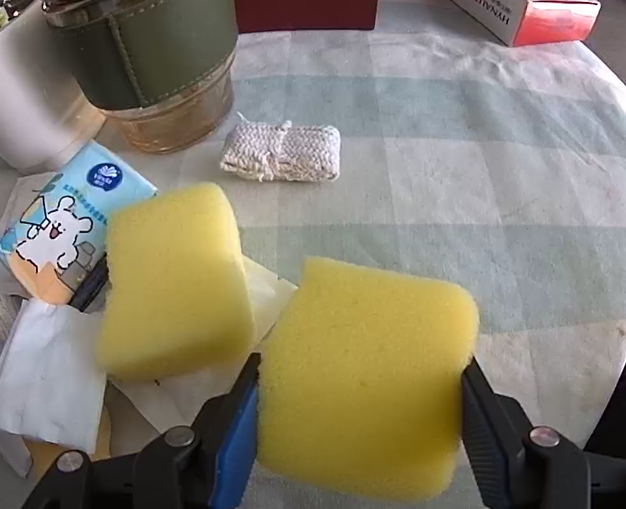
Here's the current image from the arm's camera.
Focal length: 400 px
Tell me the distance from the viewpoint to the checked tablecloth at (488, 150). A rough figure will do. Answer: About 8 in
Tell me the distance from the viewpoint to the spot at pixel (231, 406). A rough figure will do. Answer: About 4 in
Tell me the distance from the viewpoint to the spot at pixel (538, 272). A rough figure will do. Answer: About 6 in
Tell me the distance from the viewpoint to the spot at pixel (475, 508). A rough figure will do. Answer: About 5 in
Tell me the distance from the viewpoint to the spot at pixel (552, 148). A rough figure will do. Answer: About 8 in
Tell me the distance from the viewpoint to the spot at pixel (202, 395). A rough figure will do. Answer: About 6 in
